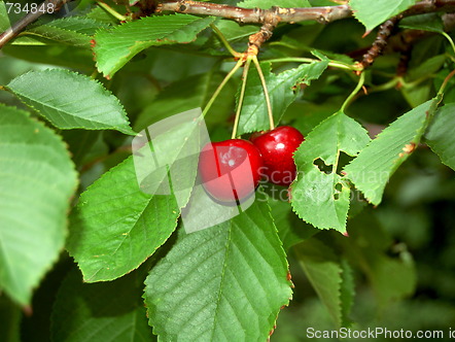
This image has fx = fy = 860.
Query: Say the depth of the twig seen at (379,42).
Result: 12.6 inches
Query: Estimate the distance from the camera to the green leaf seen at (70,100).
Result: 10.9 inches
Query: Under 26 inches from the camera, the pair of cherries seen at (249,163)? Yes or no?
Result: Yes
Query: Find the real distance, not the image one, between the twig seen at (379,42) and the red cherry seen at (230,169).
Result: 3.1 inches
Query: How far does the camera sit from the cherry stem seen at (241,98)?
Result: 12.1 inches
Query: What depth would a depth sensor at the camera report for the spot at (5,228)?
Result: 8.1 inches
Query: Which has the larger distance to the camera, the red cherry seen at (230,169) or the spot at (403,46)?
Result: The spot at (403,46)
